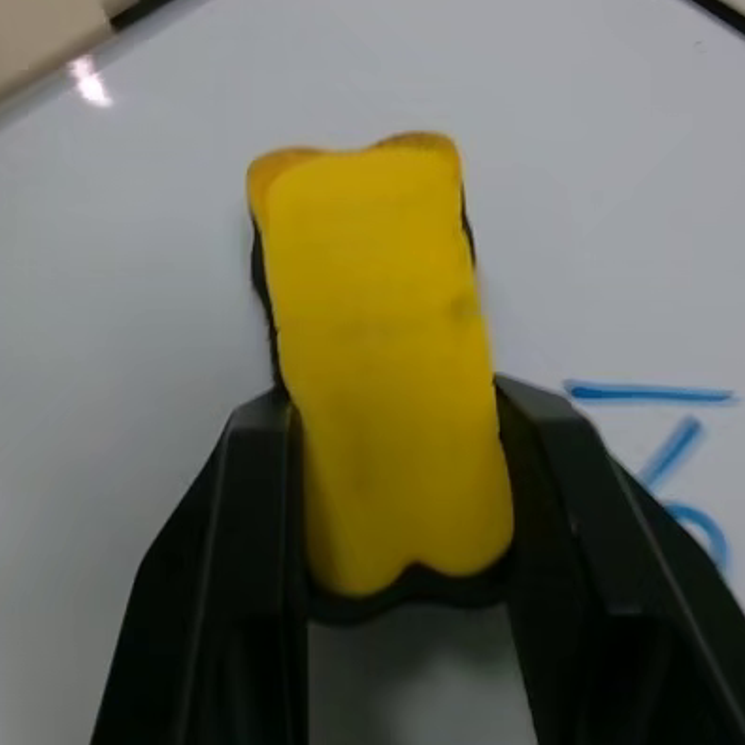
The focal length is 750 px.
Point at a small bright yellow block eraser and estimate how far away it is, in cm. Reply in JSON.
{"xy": [387, 370], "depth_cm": 9.1}
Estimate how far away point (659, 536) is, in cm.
6.9
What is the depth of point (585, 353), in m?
0.120
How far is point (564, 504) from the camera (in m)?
0.071
